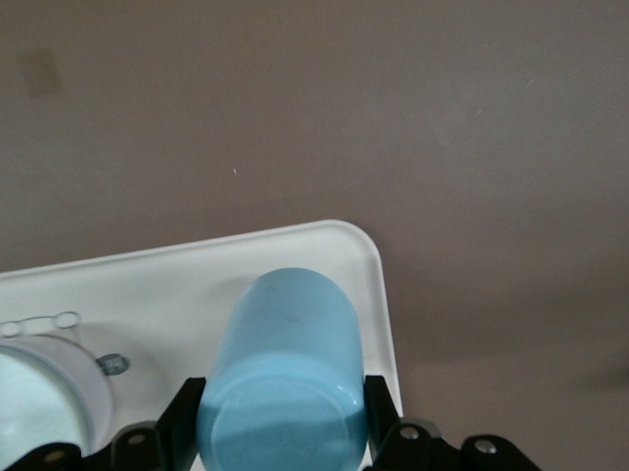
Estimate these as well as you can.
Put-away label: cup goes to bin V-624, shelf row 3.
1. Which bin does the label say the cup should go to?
The cup should go to bin V-624.
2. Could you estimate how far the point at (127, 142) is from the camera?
Approx. 272 mm
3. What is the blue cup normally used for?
Holding drinks
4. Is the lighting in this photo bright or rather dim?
Rather dim
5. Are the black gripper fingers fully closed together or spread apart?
Spread apart
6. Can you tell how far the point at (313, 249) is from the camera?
Approx. 280 mm
